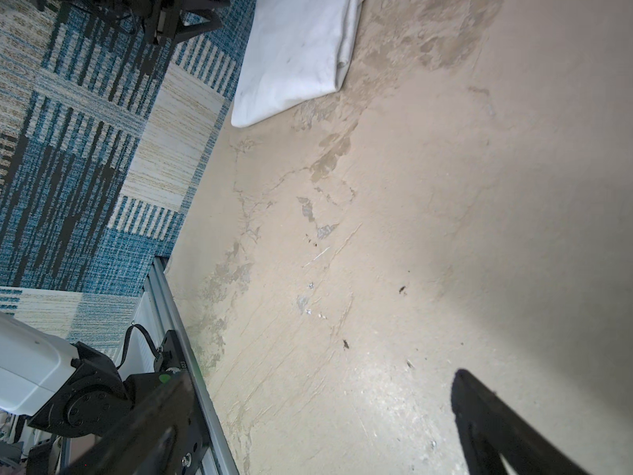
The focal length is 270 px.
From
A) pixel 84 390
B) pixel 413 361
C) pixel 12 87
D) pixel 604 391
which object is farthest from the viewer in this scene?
pixel 12 87

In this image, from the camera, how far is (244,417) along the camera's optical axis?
0.29 m

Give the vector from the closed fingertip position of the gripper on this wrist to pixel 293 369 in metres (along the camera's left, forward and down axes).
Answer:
(0.022, 0.159, 0.067)

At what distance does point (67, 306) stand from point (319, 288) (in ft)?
1.93

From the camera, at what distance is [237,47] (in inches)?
21.22

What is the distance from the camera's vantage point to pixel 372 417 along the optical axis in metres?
0.19

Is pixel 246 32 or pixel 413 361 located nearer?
pixel 413 361

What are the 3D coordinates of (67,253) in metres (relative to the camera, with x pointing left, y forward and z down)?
(0.471, 0.510, 0.028)

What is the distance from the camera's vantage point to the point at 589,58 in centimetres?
15.0

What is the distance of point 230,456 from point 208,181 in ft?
1.29

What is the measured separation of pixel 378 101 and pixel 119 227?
21.65 inches

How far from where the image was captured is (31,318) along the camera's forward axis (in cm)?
51.7

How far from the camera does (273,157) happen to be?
36.3 centimetres

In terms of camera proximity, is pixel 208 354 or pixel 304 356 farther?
pixel 208 354

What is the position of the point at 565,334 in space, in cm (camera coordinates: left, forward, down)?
(-12.7, 13.4, 4.6)

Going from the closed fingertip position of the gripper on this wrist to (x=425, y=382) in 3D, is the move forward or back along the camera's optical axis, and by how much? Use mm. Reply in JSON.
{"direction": "forward", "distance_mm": 79}

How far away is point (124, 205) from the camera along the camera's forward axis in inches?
20.97

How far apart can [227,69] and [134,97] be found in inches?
7.08

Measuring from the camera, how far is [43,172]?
44.8cm

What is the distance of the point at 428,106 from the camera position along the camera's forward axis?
0.707 feet

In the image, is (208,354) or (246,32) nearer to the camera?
(208,354)

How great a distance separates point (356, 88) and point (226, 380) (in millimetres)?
345

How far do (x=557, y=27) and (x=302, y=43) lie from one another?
10.77 inches

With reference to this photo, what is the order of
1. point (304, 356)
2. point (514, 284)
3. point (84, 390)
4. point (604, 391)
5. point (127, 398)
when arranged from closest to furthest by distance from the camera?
point (604, 391) → point (514, 284) → point (304, 356) → point (84, 390) → point (127, 398)

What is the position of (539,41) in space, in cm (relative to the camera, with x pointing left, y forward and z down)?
(-14.5, 17.0, -12.0)

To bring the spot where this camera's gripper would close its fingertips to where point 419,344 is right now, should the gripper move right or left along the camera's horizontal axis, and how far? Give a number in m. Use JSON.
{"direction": "right", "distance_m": 0.070}

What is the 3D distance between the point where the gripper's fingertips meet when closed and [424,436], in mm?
120
